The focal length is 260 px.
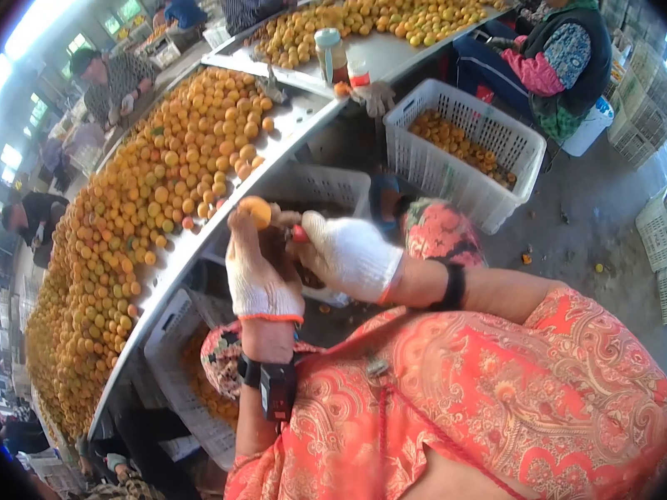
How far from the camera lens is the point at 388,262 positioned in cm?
26.0

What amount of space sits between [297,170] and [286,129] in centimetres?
13.7

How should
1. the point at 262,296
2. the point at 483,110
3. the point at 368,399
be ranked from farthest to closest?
1. the point at 483,110
2. the point at 262,296
3. the point at 368,399

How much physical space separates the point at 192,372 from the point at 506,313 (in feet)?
3.200

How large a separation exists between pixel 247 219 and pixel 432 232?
355 mm

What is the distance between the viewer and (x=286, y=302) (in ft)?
0.850

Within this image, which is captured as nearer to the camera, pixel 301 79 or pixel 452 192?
pixel 301 79

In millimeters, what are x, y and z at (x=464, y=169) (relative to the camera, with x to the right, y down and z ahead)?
(397, -245, 677)

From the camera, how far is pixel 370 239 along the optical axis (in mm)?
269

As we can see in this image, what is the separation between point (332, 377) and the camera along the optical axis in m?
0.233

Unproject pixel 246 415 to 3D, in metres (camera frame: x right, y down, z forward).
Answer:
(-0.106, 0.200, 0.248)

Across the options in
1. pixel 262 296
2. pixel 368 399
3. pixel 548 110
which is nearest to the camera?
pixel 368 399

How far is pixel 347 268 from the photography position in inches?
9.96

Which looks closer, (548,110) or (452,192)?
(548,110)

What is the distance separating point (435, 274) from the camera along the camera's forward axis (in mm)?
253

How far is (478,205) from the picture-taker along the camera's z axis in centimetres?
76.7

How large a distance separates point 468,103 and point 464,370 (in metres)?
0.970

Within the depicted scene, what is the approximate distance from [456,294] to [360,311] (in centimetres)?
62.8

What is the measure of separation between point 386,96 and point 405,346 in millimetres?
627

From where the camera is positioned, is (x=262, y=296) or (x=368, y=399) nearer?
(x=368, y=399)

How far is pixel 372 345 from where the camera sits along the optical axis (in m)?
0.277

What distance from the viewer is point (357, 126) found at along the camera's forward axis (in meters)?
1.179

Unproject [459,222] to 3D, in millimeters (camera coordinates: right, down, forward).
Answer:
(243, -52, 450)
